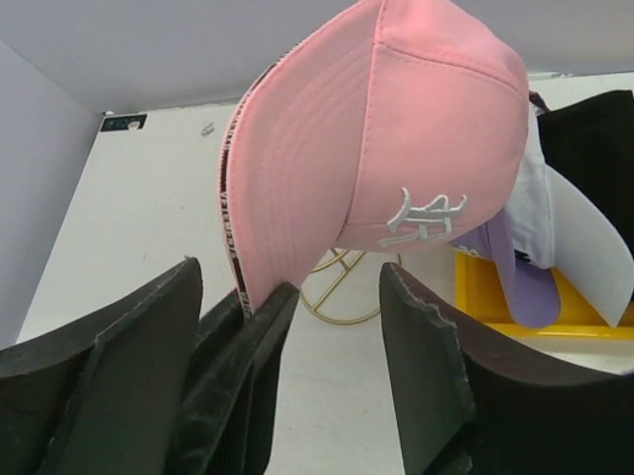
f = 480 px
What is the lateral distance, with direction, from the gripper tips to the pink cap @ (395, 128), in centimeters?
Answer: Right 4.6 centimeters
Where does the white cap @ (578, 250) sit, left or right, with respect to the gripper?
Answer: Right
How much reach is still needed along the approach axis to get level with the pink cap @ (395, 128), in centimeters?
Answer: ~9.3 centimeters
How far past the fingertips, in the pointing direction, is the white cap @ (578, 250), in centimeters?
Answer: ~16.4 centimeters
